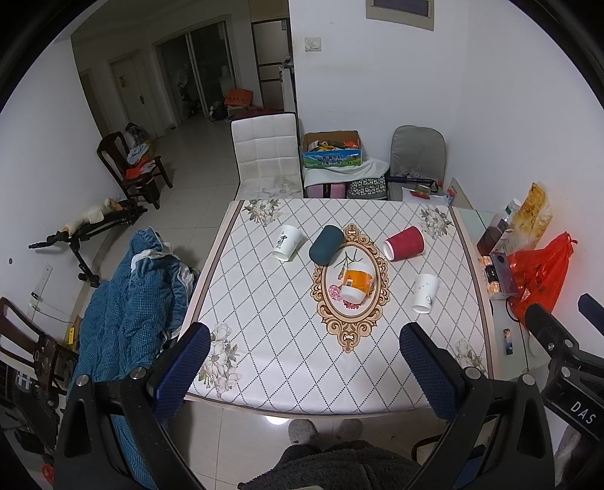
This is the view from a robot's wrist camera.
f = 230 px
<question>Distance of the orange-and-white cup located at (358,282) from the lens?
1: 21 inches
2: 11 inches</question>
<answer>1</answer>
<question>Not the pixel distance, the real one: how far is the red cup located at (404,244) from the plain white cup located at (425,293)?
1: 12 inches
2: 9 inches
3: 6 inches</question>
<answer>3</answer>
<question>Distance from camera: which is greater, the white chair located at (266,156) or the blue jacket located at (128,302)?
1: the white chair
2: the blue jacket</question>
<answer>1</answer>
<question>I want to know how far the dark teal cup located at (327,245) is from the camera.
1: 25 inches
2: 37 inches</question>
<answer>1</answer>
